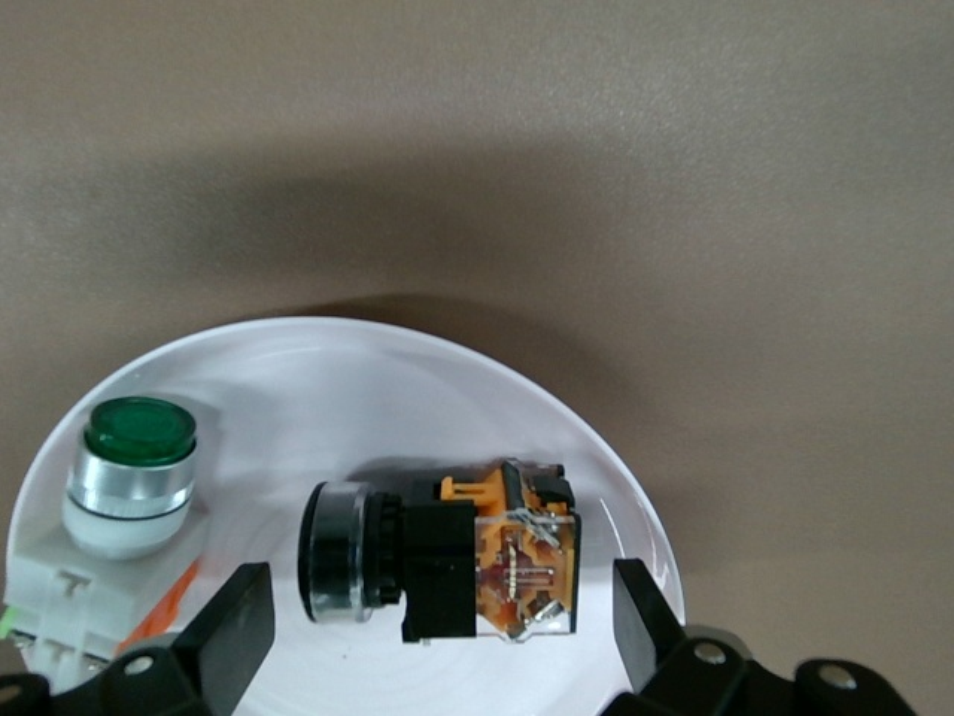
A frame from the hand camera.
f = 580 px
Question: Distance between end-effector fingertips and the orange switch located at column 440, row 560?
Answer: about 1.0 in

